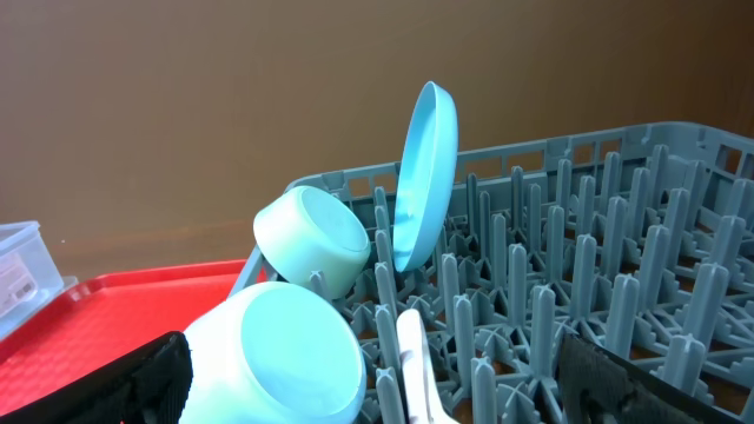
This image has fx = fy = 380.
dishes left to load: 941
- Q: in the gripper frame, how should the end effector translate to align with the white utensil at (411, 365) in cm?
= right: 2.6 / down: 13.3
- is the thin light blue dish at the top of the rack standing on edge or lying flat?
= It's standing on edge in the rack.
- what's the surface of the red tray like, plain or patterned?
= plain solid red
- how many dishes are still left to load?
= There are 941 dishes left to load.
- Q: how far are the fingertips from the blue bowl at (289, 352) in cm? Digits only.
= 13.2
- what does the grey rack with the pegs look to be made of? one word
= Plastic
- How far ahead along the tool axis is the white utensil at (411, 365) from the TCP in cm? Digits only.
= 12.1
